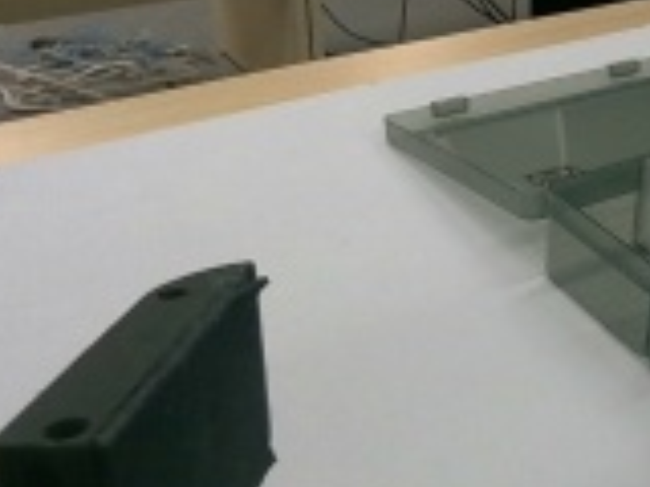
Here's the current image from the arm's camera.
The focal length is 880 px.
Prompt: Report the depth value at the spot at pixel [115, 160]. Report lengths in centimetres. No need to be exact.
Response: 45 centimetres

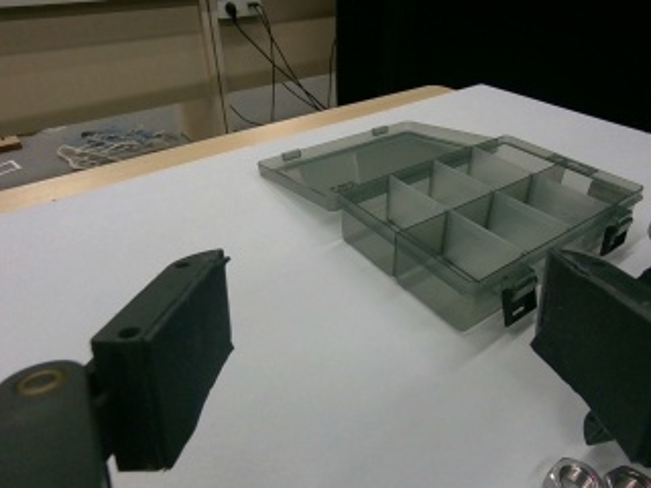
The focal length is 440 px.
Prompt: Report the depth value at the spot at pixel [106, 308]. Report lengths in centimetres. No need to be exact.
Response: 29 centimetres

